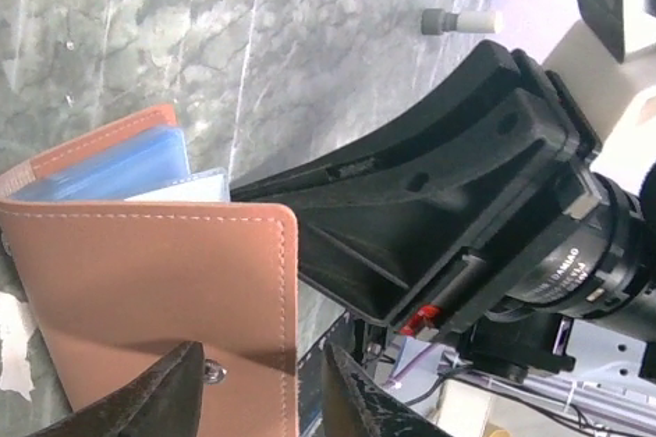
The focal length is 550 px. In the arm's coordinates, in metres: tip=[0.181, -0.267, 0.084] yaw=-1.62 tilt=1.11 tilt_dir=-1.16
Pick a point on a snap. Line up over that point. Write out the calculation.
Snap: at (215, 369)
Going straight down, the gripper lands at: (286, 357)
Gap right in the picture ≈ -0.009 m
Gap up in the picture ≈ -0.004 m
Picture right, in the arm's axes = (cos(yaw), sin(yaw)) = (cos(-1.62), sin(-1.62)) = (-0.049, -0.999)
Picture up, in the arm's axes = (-sin(yaw), cos(yaw)) = (0.999, -0.049)
Move = gap right × picture right + gap up × picture up = -0.009 × (-0.049, -0.999) + (-0.004) × (0.999, -0.049) = (-0.004, 0.009) m
Target = tip + move = (0.181, -0.267) + (-0.004, 0.009) = (0.177, -0.258) m
Distance to move = √((-0.004)² + 0.009²) = 0.010 m
Already lined up (within 0.02 m)? 0.010 < 0.02, so yes
